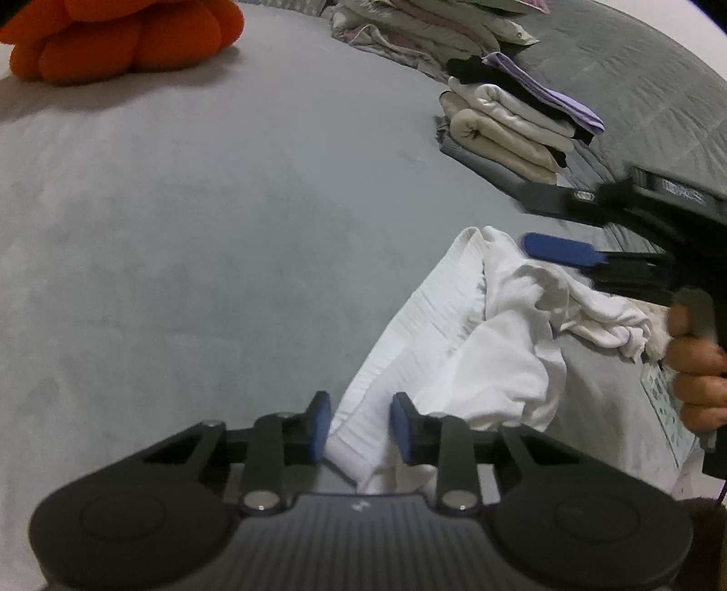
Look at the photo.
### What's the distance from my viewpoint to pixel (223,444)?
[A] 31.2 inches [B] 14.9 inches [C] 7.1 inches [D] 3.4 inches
D

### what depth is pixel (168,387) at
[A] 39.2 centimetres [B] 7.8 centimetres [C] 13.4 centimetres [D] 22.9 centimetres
C

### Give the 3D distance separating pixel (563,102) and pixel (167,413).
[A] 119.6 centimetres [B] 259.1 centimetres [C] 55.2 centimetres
C

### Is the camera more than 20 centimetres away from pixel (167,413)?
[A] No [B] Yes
A

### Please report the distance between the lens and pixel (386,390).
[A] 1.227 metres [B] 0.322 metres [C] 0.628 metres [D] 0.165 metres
D

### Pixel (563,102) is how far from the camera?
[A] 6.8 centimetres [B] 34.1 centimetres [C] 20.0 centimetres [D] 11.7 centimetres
B

